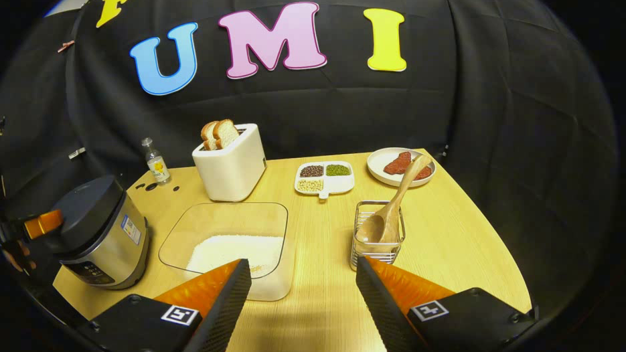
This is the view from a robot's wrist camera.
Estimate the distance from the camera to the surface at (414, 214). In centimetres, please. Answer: 43 cm
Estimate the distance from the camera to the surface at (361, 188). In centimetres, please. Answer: 54 cm
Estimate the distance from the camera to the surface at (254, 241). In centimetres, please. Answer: 39 cm
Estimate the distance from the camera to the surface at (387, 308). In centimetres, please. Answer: 8 cm
